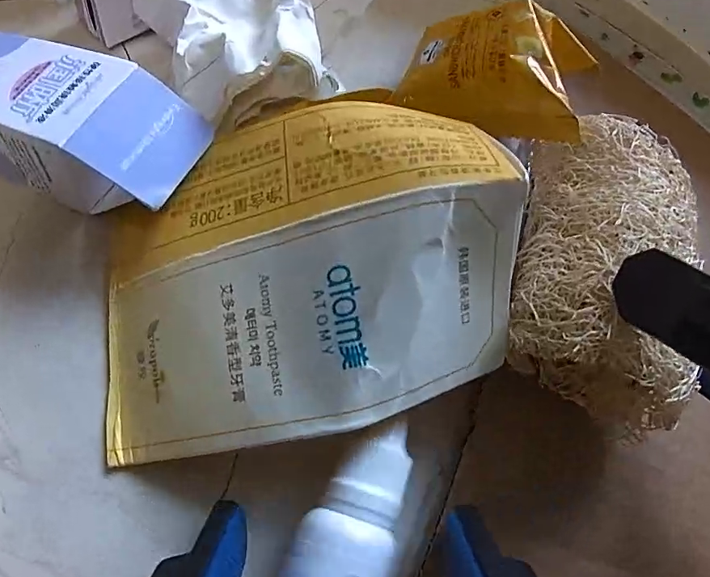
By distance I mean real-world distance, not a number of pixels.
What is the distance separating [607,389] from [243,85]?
0.12 m

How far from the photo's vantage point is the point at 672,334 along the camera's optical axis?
0.09m

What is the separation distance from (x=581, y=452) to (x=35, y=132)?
0.591ft

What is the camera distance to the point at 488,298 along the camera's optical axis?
0.12m

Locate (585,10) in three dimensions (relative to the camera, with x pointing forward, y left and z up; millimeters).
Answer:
(224, -124, 161)

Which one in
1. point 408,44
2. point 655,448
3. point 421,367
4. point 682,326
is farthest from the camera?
point 408,44

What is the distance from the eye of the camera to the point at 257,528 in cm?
11.5

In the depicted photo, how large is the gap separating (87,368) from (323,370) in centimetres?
6.9

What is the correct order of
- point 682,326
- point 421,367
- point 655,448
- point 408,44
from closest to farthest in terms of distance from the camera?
point 682,326 → point 421,367 → point 655,448 → point 408,44

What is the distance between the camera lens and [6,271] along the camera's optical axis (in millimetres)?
128

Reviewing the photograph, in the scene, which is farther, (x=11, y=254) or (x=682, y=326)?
(x=11, y=254)

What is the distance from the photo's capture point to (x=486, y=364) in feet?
0.40

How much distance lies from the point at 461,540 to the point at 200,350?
0.07 metres

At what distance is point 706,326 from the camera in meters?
0.09

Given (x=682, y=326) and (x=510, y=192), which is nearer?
(x=682, y=326)

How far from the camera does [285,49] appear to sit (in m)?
0.13

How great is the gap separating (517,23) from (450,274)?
95 millimetres

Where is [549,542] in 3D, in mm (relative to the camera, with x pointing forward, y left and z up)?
(121, -57, -70)

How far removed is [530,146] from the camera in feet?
0.47

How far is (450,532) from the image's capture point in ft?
0.34

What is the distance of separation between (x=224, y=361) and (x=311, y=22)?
0.396 ft

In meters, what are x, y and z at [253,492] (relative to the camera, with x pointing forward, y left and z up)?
(0.119, 0.026, -0.052)
